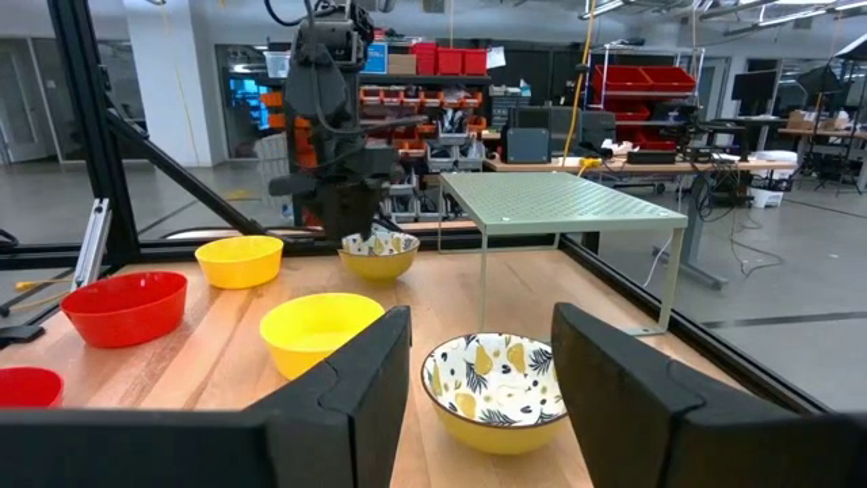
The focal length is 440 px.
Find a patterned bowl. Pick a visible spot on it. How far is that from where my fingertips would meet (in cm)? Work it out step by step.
Where the fingertips would meet: at (477, 320), depth ≈ 10.9 cm
Patterned bowl: at (495, 387), depth ≈ 37.0 cm
Forward = object depth - fingertip depth = 37.0 - 10.9 = 26.1 cm
Right of the fingertips ≈ 4.1 cm
Down from the fingertips ≈ 10.0 cm
Distance = sqrt(forward^2 + right^2 + down^2) = sqrt(26.1^2 + 4.1^2 + 10.0^2) = 28.2 cm
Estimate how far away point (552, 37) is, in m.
4.437
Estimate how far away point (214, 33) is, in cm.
459.3
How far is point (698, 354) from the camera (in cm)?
45.2
